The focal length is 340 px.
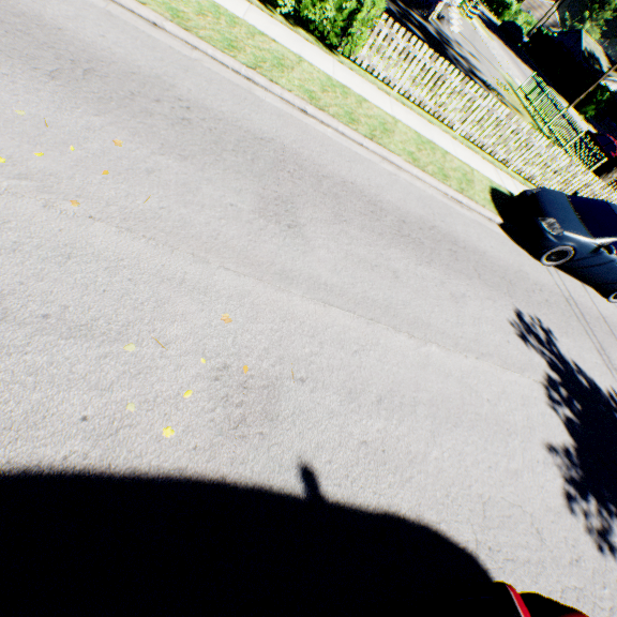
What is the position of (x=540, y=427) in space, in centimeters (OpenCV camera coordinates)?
(346, 178, 517)

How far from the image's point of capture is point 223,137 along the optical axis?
4937 mm

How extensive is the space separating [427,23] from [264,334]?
956 inches

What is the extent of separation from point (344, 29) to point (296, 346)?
29.6 feet

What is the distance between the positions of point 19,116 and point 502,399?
6880 millimetres

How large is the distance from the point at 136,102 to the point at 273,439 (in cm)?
453

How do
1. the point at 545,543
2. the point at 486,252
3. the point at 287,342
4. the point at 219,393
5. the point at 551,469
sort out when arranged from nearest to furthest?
the point at 219,393 < the point at 287,342 < the point at 545,543 < the point at 551,469 < the point at 486,252

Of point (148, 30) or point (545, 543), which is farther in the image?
point (148, 30)

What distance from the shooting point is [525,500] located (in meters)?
4.27

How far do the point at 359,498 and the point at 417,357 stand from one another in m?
2.02

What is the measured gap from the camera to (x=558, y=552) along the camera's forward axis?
4.12 metres

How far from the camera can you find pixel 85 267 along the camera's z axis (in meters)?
3.04

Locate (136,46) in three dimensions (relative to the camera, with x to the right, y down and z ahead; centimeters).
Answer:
(-257, -391, 502)

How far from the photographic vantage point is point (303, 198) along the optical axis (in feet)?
16.9

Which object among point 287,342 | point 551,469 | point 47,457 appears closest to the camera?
point 47,457

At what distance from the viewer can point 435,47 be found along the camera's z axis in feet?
54.7

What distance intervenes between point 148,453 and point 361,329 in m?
2.70

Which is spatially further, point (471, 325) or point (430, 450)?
point (471, 325)

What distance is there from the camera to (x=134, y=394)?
275 centimetres

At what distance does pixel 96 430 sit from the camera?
8.27ft

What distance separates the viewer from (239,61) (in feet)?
20.0

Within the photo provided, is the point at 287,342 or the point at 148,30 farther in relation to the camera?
the point at 148,30

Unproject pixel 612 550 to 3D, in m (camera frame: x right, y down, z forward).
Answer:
(4.00, 3.18, 4.60)
